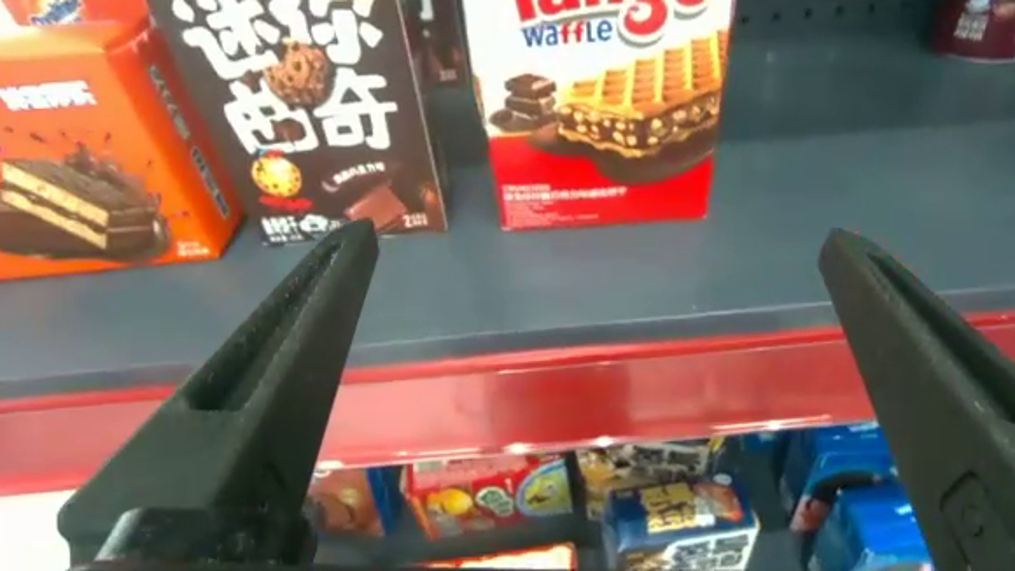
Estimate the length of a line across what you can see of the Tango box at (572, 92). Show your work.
Actual size ≈ 9.9 cm
Opposite edges: (476, 92), (723, 92)
Apparent size = 723 - 476 = 247 px
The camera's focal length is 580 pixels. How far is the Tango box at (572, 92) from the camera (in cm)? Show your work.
Distance = focal length · actual size / apparent size = 580 · 9.9 / 247 = 23.2 cm
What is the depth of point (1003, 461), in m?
0.072
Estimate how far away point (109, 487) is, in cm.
6.7
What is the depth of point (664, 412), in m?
0.223
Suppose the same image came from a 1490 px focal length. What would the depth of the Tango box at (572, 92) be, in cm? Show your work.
Distance = focal length · actual size / apparent size = 1490 · 9.9 / 247 = 59.7 cm
